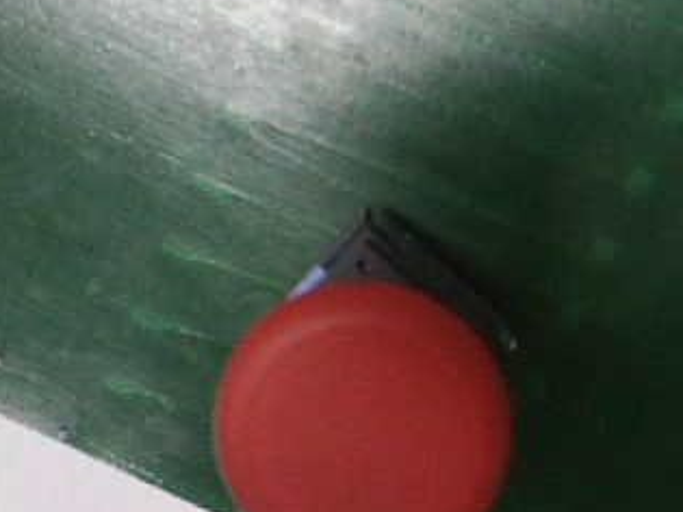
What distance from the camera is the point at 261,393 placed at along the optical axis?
5.67 inches

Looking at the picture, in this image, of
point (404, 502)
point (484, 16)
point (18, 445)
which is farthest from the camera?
point (18, 445)

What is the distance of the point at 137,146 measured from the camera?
0.681ft

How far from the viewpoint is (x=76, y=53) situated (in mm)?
206

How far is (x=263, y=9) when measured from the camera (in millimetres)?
202

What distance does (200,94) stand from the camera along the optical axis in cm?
20.5

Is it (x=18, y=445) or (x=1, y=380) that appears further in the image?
(x=18, y=445)

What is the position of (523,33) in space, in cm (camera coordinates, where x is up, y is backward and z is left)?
(4.1, -19.8, -3.4)

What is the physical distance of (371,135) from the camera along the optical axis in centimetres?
20.3

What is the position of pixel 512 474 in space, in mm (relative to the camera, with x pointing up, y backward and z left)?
(-44, -210, -34)

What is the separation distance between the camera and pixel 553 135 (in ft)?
0.656

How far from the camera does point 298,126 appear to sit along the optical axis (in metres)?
0.204

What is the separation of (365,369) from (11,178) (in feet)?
0.328

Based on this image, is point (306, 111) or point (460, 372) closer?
point (460, 372)

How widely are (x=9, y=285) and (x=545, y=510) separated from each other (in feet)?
0.377

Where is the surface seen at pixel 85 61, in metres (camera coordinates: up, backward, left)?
(0.036, -0.206, 0.048)

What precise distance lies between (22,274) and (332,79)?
7.1 centimetres

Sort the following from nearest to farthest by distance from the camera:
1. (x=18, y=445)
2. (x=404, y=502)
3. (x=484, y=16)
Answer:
(x=404, y=502)
(x=484, y=16)
(x=18, y=445)

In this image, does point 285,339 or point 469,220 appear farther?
point 469,220

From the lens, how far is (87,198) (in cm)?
21.0
